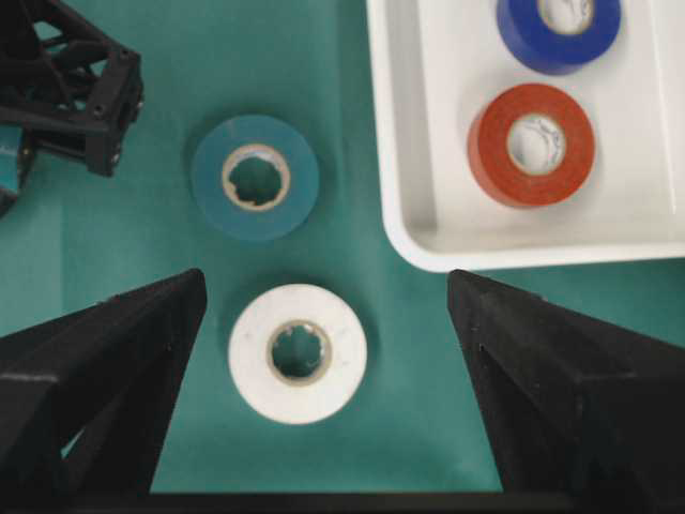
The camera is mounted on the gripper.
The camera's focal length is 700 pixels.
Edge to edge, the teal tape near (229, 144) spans 0.069 m.
